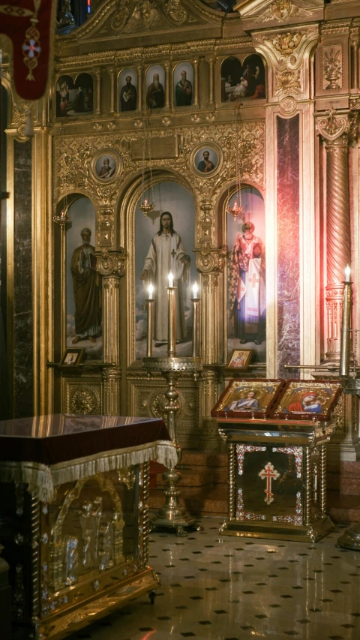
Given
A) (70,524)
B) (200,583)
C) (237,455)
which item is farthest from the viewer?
(237,455)

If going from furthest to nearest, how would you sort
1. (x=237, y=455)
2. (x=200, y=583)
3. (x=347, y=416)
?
(x=347, y=416)
(x=237, y=455)
(x=200, y=583)

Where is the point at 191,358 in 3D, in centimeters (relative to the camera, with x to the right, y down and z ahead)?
(11, 35, 801)

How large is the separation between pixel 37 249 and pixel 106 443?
605 centimetres

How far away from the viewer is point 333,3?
9.88m

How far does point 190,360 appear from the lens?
7.94 metres

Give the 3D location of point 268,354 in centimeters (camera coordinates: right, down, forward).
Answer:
(102, 40, 1015)

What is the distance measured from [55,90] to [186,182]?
88.8 inches

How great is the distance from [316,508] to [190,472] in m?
2.05

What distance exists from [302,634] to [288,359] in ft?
16.0

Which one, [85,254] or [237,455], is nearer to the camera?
[237,455]

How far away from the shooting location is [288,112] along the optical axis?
10133 mm

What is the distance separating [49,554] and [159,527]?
328cm

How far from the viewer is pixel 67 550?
17.5 ft

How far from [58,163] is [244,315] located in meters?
3.17

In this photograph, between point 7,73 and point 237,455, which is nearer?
point 237,455

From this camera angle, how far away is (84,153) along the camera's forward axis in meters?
11.3

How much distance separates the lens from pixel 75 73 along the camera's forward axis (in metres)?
11.4

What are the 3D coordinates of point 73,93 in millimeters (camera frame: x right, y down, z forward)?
(-1387, -2940, 11430)

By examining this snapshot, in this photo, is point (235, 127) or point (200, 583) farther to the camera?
point (235, 127)

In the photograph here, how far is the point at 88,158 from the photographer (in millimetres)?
11289

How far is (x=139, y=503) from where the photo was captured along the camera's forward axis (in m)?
6.17

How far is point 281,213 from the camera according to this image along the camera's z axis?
10172 mm
